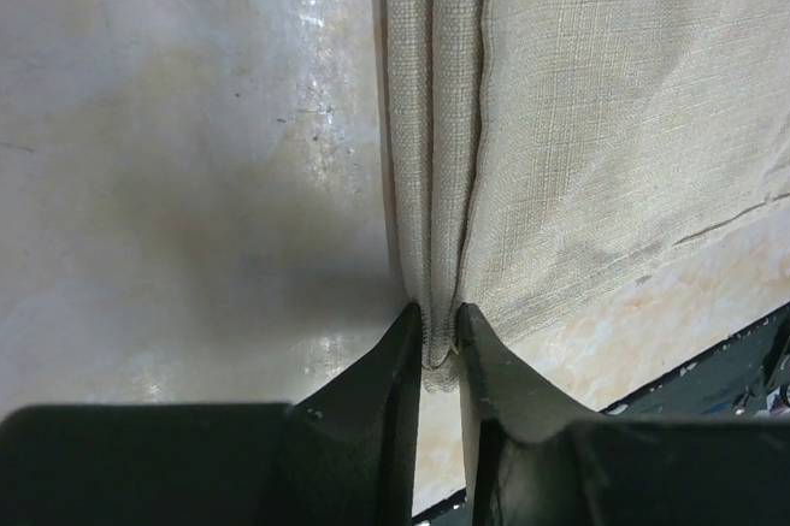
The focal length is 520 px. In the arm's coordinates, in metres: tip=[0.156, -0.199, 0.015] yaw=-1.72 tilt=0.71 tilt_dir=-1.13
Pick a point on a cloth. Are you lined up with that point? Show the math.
Cloth: pixel (662, 83)
Spot straight below the gripper: (439, 316)
Error right in the picture ≈ 0.089 m
Error up in the picture ≈ 0.055 m
Picture right, in the arm's axes = (cos(yaw), sin(yaw)) = (cos(-1.72), sin(-1.72)) = (-0.149, -0.989)
Picture up, in the arm's axes = (-sin(yaw), cos(yaw)) = (0.989, -0.149)
Move = error right × picture right + error up × picture up = 0.089 × (-0.149, -0.989) + 0.055 × (0.989, -0.149) = (0.041, -0.096) m
Target = tip + move = (0.156, -0.199) + (0.041, -0.096) = (0.197, -0.295) m
Length of the move = √(0.041² + (-0.096)²) = 0.104 m
Lined up (within 0.02 m)? 0.104 ≥ 0.02, so no
